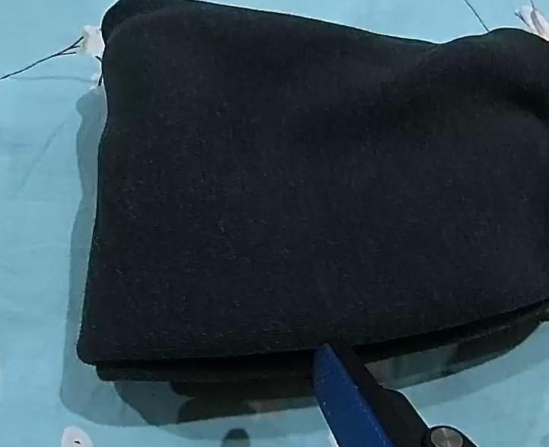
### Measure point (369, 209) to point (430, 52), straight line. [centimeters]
7.9 centimeters

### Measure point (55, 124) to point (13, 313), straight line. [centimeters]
9.9 centimeters

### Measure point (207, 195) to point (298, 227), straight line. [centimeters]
3.0 centimeters

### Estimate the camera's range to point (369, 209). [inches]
6.1 inches

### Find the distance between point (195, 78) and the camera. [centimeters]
15.6 centimeters

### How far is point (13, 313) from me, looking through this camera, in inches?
6.3 inches

